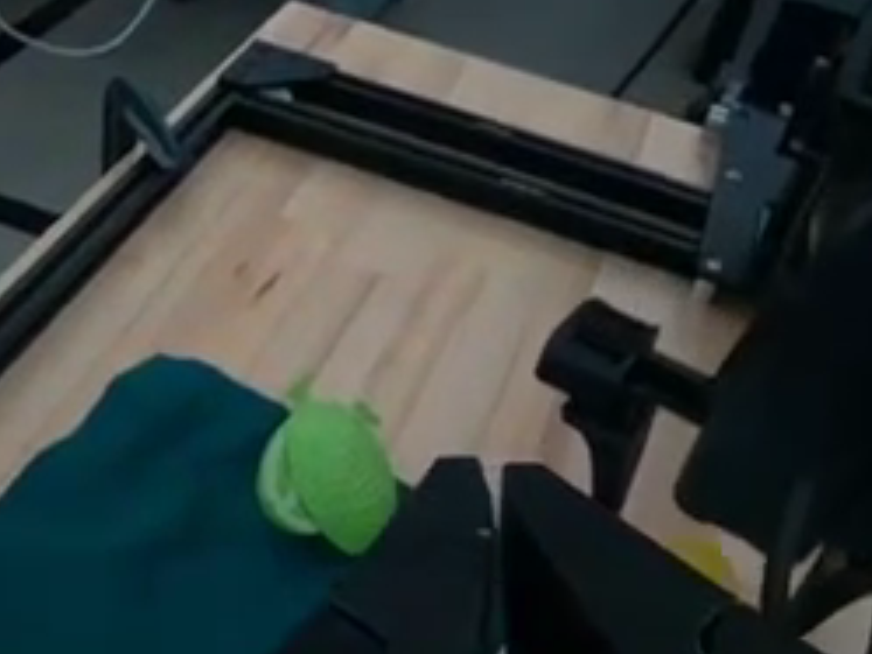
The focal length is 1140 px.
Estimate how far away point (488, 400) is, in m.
0.578
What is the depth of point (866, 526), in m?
0.325
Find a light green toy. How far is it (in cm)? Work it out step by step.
Location: (327, 487)
Endpoints: (307, 532), (362, 407)
Size in pixels = √((362 - 307)² + (532 - 407)²) = 137 px
Physical size ≈ 5.9 cm
Depth = focal length · physical size / size in pixels = 1140 · 5.9 / 137 = 49.1 cm
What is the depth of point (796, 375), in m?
0.315
